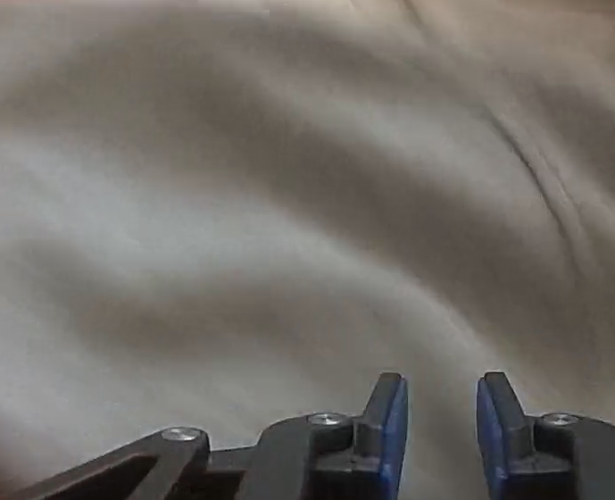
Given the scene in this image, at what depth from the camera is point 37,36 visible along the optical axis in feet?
0.927

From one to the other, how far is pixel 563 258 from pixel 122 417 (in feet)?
0.491

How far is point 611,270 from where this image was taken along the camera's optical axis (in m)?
0.213

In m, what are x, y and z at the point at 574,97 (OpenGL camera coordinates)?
(0.103, 0.061, -0.245)

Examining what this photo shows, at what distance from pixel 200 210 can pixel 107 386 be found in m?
0.069

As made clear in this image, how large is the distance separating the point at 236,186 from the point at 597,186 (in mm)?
130

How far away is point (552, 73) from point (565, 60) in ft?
0.048

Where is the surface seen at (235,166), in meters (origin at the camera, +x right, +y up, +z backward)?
(-0.026, 0.029, -0.233)

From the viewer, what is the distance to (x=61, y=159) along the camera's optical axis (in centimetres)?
24.8

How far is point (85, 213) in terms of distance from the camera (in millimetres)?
228

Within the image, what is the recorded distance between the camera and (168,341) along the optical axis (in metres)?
0.196

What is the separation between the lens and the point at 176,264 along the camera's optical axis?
21.1 cm

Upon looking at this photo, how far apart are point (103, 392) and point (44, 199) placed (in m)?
0.085

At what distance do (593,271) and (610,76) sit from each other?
8.7cm

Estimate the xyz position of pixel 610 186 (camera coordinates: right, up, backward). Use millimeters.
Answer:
(111, 24, -230)

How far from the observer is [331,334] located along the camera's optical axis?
19.8 centimetres

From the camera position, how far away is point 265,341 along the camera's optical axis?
196mm

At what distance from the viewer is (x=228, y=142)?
0.237 meters
